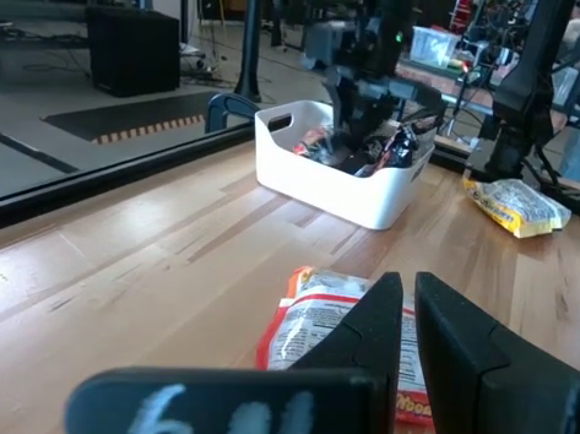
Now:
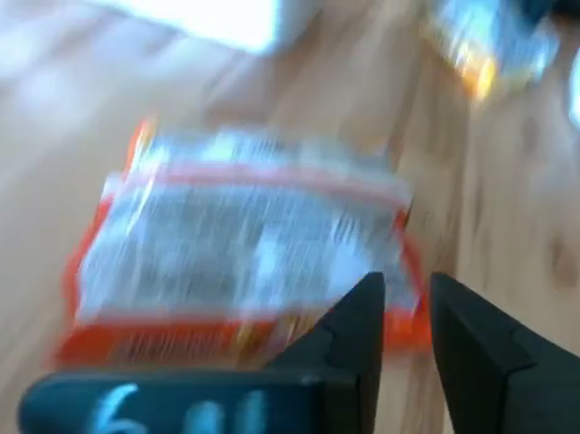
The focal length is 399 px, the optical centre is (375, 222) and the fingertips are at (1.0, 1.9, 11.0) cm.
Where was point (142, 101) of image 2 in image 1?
[297, 252]
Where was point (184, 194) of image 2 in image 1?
[331, 307]
